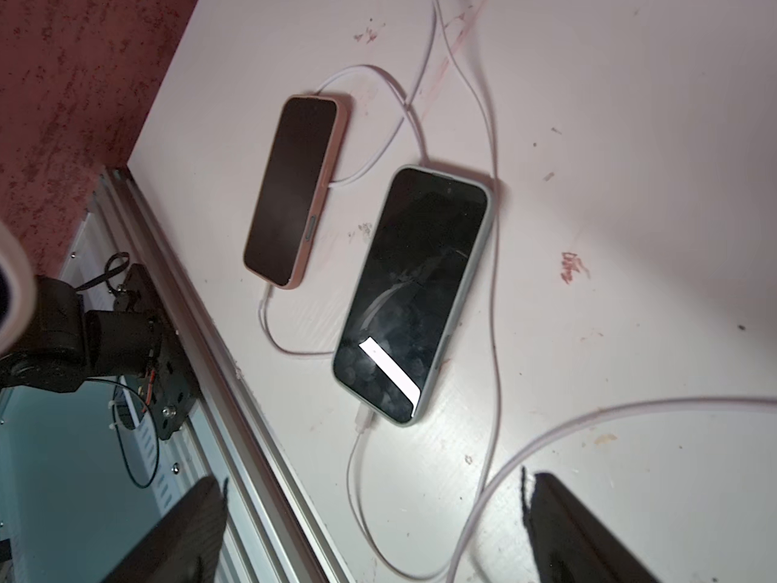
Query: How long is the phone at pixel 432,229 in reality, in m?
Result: 0.149 m or so.
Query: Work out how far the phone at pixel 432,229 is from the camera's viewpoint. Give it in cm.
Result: Its depth is about 26.0 cm.
